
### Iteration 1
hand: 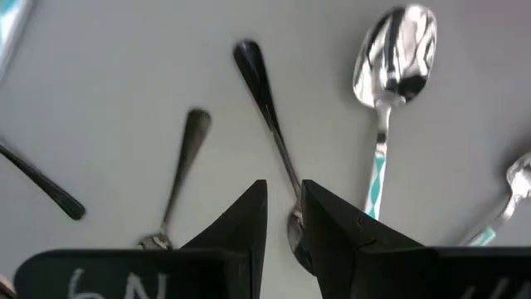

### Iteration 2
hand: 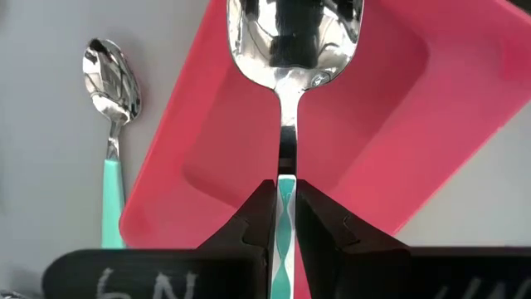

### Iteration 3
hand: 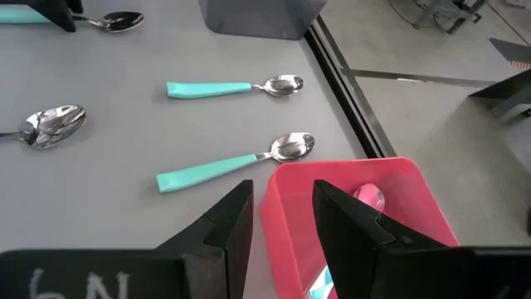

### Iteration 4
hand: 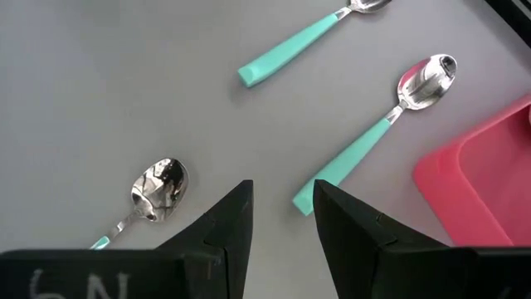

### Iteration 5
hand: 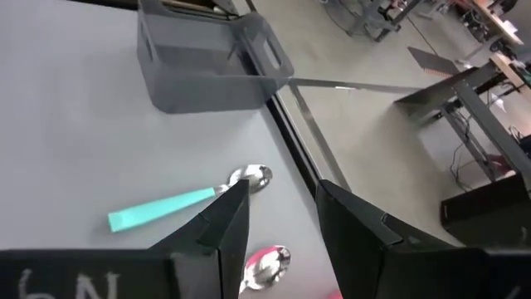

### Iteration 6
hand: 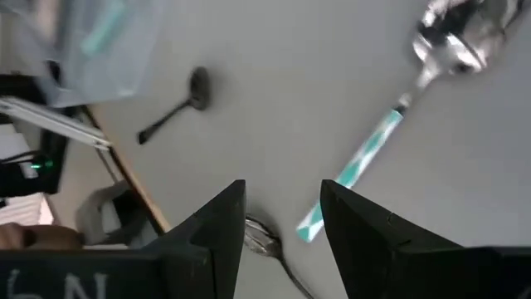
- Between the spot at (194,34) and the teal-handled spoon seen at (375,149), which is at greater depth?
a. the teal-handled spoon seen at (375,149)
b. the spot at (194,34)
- b
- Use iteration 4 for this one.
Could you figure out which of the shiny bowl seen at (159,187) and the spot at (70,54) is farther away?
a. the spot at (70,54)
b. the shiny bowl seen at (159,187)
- a
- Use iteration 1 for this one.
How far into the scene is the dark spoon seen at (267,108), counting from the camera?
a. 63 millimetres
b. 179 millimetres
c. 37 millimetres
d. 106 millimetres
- b
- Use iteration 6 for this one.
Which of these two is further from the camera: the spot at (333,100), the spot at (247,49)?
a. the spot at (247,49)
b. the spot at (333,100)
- a
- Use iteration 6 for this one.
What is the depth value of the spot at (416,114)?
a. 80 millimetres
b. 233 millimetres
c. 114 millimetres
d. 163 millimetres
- d
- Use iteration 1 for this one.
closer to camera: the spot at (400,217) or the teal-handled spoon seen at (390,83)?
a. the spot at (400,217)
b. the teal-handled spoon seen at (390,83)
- b
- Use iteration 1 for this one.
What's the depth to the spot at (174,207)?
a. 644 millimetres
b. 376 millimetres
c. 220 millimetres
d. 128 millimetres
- c
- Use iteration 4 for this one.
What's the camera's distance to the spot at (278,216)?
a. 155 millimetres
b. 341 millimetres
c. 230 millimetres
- c
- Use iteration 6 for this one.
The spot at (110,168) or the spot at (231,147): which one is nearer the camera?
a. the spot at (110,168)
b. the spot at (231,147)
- b
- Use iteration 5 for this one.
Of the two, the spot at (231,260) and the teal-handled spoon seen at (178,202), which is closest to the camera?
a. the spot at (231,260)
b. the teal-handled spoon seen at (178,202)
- a
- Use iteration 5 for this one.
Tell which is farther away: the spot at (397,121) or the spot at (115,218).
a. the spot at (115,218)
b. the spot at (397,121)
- b
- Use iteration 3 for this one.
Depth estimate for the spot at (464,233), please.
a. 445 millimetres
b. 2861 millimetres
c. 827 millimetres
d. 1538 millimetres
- d
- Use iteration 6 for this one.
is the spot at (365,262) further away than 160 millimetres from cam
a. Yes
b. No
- b
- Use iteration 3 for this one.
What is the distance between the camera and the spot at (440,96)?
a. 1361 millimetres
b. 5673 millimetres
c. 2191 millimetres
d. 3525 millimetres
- c
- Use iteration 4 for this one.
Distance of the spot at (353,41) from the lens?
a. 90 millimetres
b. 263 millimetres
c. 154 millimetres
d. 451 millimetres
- b
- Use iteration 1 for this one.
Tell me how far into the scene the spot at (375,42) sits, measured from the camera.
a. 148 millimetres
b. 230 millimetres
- a
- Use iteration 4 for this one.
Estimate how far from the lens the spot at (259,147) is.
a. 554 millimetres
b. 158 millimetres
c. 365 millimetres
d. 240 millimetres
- d
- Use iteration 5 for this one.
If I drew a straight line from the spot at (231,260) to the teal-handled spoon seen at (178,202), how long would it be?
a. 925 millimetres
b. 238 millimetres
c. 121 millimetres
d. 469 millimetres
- b
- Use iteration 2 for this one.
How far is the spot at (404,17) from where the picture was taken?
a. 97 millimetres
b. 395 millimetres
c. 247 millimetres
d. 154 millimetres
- d
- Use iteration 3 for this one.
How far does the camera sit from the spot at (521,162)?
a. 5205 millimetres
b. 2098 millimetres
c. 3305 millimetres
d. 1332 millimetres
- b
